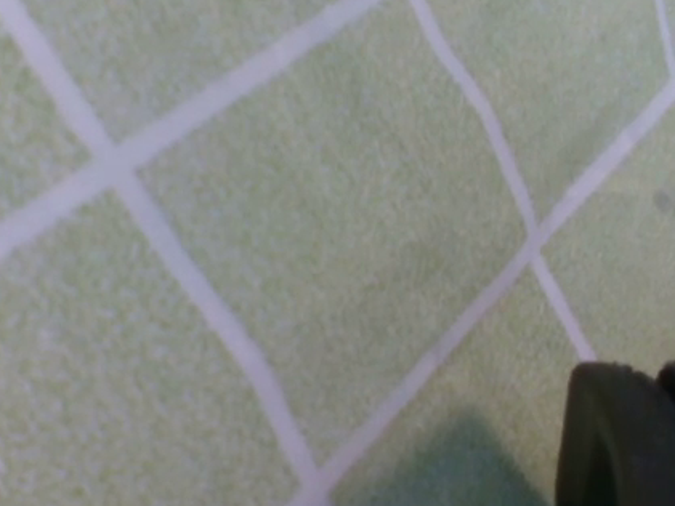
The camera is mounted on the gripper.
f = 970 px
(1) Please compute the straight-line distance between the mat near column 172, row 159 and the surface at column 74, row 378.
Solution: 2.4 cm
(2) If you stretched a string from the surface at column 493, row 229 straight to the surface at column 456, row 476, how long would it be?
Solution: 3.1 cm
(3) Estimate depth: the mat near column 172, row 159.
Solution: 9.5 cm
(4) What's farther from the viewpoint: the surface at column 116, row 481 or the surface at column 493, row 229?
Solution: the surface at column 493, row 229
